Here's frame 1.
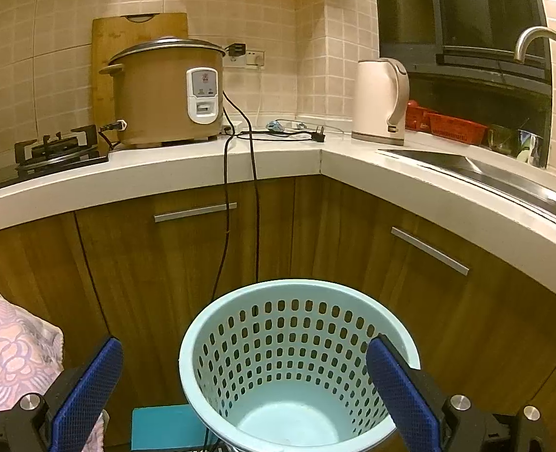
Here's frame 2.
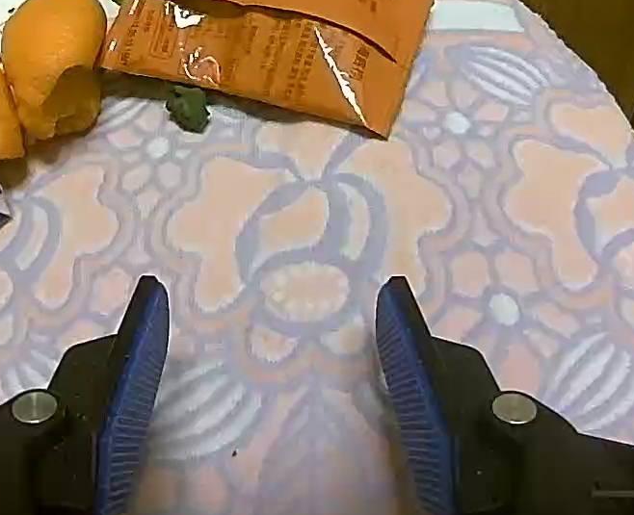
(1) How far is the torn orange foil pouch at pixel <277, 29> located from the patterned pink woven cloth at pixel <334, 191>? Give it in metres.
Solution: 0.057
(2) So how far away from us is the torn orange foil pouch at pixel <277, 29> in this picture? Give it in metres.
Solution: 0.180
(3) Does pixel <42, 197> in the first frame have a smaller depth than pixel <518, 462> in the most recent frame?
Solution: Nope
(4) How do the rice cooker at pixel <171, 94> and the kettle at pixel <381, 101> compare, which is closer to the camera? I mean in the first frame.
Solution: rice cooker
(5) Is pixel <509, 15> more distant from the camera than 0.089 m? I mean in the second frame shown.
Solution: Yep
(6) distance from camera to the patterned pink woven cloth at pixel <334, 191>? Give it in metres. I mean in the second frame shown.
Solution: 0.171
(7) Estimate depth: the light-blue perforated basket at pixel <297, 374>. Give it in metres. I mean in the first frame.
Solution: 0.469
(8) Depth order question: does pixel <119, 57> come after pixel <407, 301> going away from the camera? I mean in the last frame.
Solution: Yep
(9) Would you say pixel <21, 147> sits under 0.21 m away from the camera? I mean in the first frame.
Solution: Nope
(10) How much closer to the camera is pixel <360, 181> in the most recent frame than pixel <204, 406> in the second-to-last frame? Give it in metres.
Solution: 0.057
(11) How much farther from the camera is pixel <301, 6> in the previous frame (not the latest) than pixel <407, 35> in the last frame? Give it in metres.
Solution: 0.753
